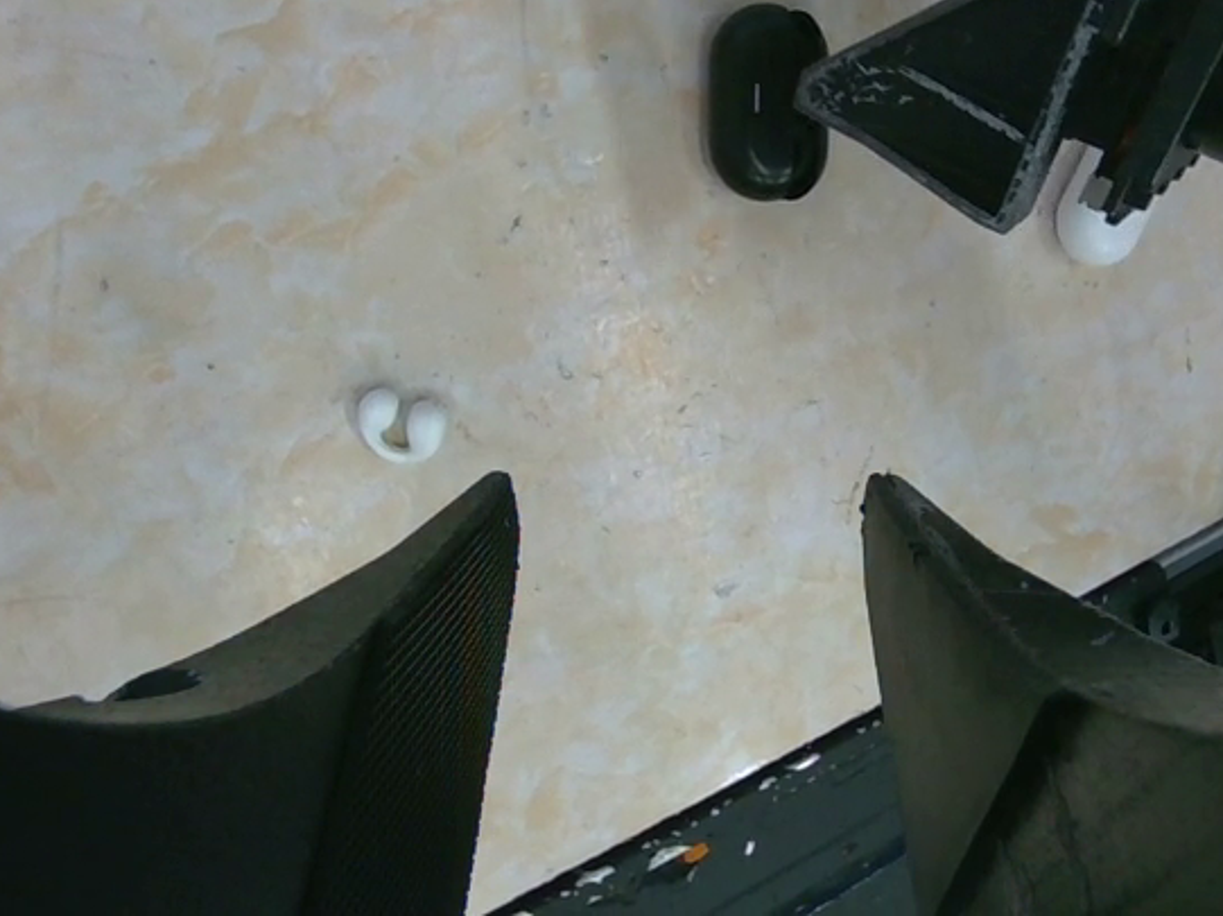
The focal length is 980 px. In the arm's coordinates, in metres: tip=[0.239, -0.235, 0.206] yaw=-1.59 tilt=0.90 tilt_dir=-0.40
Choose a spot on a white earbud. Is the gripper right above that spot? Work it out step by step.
White earbud: at (426, 424)
Going straight down, the gripper lands at: (442, 402)
Offset right in the picture ≈ -0.008 m
Offset up in the picture ≈ -0.006 m
Picture right, in the arm's axes = (cos(yaw), sin(yaw)) = (cos(-1.59), sin(-1.59)) = (-0.019, -1.000)
Picture up, in the arm's axes = (-sin(yaw), cos(yaw)) = (1.000, -0.019)
Move = offset right · picture right + offset up · picture up = -0.008 · (-0.019, -1.000) + (-0.006) · (1.000, -0.019) = (-0.006, 0.008) m
Target = tip + move = (0.239, -0.235) + (-0.006, 0.008) = (0.233, -0.227) m
Distance to move = √((-0.006)² + 0.008²) = 0.010 m
Lined up (within 0.02 m)? 0.010 < 0.02, so yes
